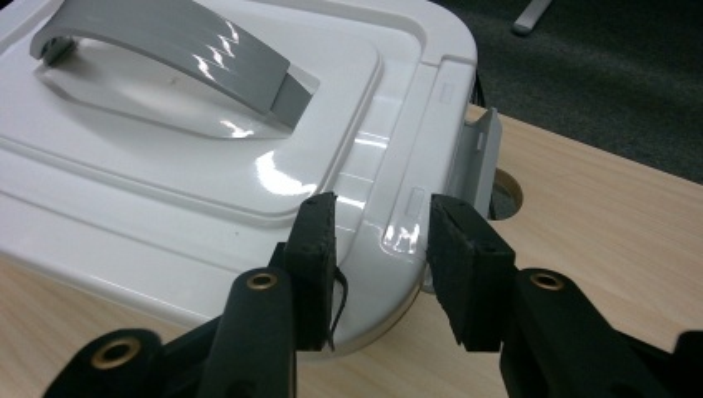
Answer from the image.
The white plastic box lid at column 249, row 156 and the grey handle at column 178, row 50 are 36 millimetres apart.
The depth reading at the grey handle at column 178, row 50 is 103 millimetres.
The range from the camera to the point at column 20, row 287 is 244 millimetres.
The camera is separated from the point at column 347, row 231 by 99 millimetres.
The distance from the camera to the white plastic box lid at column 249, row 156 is 118 millimetres.
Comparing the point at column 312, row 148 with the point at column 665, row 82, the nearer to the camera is the point at column 312, row 148.
